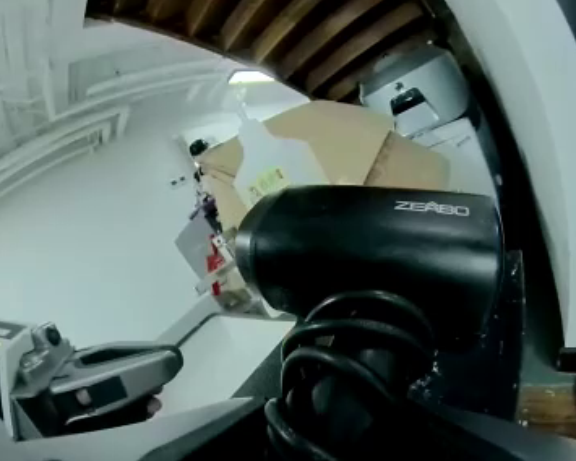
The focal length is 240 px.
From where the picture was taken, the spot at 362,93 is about 124.2cm away.
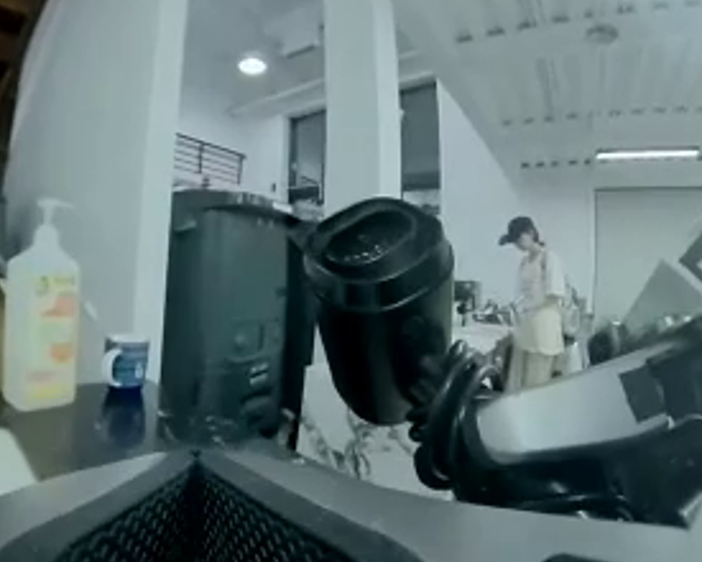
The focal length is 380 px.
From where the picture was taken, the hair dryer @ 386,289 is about 17.9cm away.
